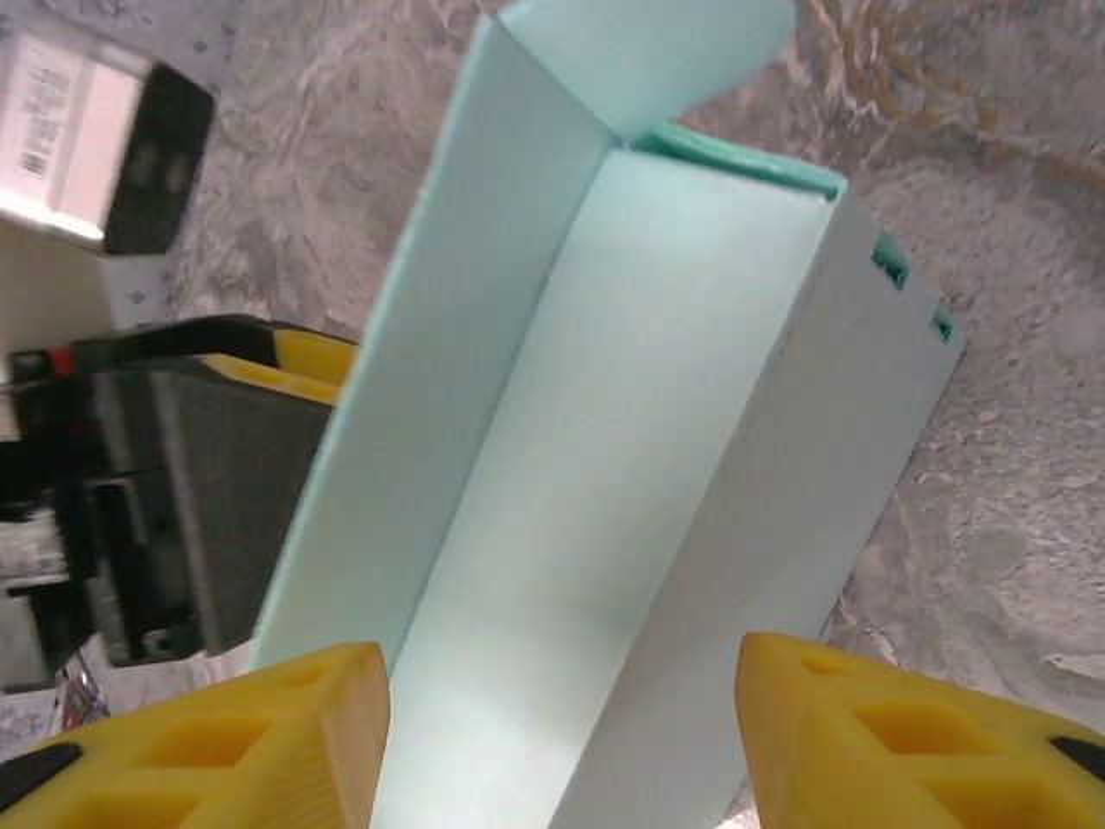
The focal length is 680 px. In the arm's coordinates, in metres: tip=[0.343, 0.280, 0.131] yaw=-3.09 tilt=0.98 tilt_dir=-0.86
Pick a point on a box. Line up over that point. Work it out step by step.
Box: at (639, 398)
Spot straight below the gripper: (619, 664)
Error right in the image ≈ 0.010 m
Error up in the image ≈ 0.040 m
Image right, in the arm's axes = (cos(yaw), sin(yaw)) = (cos(-3.09), sin(-3.09)) = (-0.999, -0.052)
Image up, in the arm's axes = (-sin(yaw), cos(yaw)) = (0.052, -0.999)
Move = error right * image right + error up * image up = 0.010 * (-0.999, -0.052) + 0.040 * (0.052, -0.999) = (-0.008, -0.040) m
Goal = tip + move = (0.343, 0.280) + (-0.008, -0.040) = (0.335, 0.240) m
Length of the move = sqrt((-0.008)^2 + (-0.040)^2) = 0.041 m
Lined up to begin with (within 0.02 m)? 0.041 >= 0.02, so no
